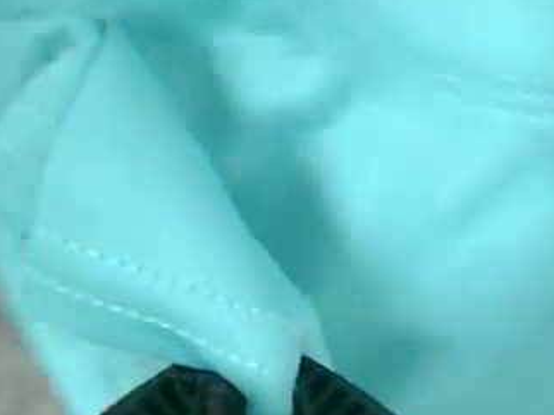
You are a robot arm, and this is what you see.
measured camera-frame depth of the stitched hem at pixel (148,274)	12.2 centimeters
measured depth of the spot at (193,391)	11.6 centimeters
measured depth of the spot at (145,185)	12.3 centimeters
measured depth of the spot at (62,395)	14.8 centimeters
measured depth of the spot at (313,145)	13.5 centimeters
